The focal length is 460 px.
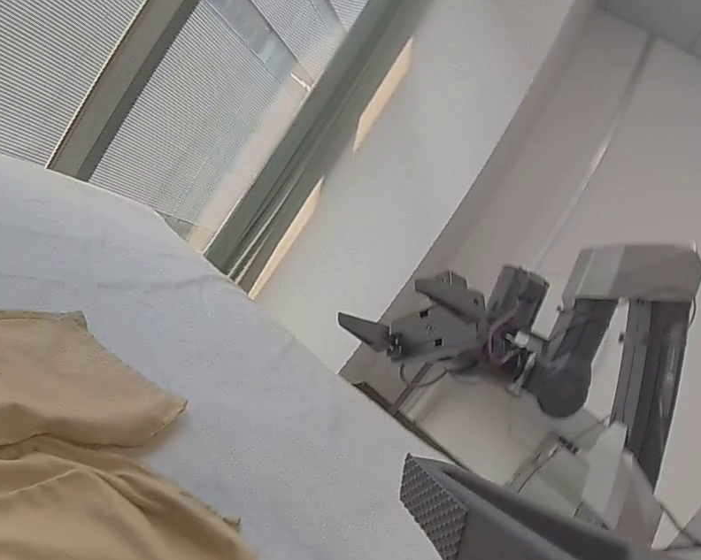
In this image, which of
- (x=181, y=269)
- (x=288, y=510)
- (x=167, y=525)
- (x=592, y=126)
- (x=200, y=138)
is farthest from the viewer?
(x=592, y=126)

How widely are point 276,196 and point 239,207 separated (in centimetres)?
19.6

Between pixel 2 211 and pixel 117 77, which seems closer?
pixel 2 211

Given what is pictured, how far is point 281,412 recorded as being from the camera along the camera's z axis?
2.784ft

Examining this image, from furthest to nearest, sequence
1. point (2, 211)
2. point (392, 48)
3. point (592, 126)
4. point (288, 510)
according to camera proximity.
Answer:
1. point (592, 126)
2. point (392, 48)
3. point (2, 211)
4. point (288, 510)

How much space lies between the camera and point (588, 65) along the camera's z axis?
9.175 feet

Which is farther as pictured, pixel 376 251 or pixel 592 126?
pixel 592 126

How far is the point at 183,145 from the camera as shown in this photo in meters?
1.786

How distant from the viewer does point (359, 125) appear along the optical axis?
231.1 centimetres

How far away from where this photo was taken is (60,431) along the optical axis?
1.167ft

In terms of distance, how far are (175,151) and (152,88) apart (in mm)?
346

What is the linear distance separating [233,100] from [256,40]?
0.282 metres

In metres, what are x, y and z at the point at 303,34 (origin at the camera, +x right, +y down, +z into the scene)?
(-0.167, -1.165, 2.044)

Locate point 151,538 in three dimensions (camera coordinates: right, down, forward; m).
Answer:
(-0.156, 0.232, 0.348)

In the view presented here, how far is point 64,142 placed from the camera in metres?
1.331

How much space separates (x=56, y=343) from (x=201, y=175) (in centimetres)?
164.5

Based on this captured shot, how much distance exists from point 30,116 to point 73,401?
4.004 feet

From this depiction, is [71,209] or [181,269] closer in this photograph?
[71,209]

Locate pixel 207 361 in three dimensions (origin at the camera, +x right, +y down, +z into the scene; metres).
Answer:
(-0.256, 0.154, 0.818)

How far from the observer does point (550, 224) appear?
2.825 metres

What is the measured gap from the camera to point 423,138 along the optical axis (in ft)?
7.393

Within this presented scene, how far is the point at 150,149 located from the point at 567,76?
102.46 inches

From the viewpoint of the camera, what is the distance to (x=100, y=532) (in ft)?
1.061
